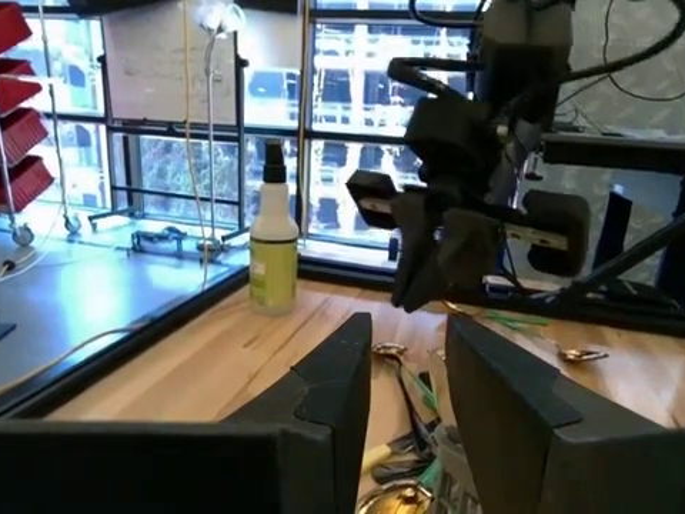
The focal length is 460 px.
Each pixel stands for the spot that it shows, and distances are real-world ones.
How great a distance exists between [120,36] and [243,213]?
1.64m

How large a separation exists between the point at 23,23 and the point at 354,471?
428.2 centimetres

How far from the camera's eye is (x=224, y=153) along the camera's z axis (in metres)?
3.63

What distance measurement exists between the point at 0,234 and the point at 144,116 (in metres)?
1.37

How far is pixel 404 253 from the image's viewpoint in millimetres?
345

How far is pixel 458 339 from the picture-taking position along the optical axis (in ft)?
0.30

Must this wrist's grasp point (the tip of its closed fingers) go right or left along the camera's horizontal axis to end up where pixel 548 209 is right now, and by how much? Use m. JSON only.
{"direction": "right", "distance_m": 0.120}

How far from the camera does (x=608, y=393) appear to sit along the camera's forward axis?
21.09 inches

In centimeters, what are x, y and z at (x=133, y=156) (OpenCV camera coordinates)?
(-170.7, -82.3, 384.9)

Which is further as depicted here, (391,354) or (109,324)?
(109,324)

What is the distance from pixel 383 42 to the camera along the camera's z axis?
10.945ft

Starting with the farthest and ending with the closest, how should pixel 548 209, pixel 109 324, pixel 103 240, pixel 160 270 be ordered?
1. pixel 103 240
2. pixel 160 270
3. pixel 109 324
4. pixel 548 209

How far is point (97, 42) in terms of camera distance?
3707 mm

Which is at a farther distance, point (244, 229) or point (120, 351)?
point (244, 229)

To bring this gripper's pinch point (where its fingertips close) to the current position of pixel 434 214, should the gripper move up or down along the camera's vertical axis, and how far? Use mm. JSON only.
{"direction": "up", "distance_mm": 51}

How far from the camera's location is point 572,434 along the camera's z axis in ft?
0.18

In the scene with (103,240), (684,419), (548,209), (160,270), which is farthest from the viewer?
(103,240)

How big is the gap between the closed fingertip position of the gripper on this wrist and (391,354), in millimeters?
497

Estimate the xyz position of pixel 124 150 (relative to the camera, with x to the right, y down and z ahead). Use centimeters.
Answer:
(-177.9, -87.1, 385.5)

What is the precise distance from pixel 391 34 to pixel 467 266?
3.40 meters

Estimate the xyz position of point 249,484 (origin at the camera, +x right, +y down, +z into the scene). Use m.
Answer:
(-0.007, 0.018, 0.036)

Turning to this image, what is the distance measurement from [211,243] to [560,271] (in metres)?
3.47

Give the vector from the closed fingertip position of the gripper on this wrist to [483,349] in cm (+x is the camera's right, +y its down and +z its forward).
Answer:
(1.1, -0.3, -2.5)

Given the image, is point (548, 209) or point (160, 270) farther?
point (160, 270)

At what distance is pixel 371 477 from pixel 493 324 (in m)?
0.39

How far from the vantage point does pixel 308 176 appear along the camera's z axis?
12.001ft

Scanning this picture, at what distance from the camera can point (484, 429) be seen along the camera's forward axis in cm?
8.0
